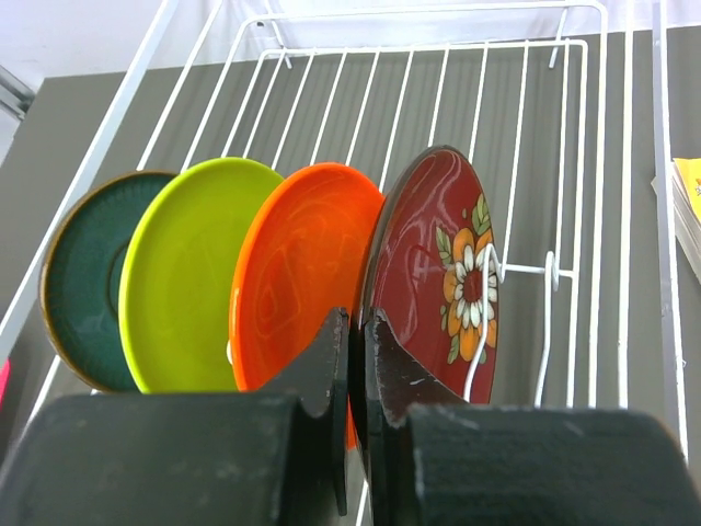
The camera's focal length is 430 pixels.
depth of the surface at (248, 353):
7 inches
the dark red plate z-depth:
8 inches
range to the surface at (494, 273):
9 inches
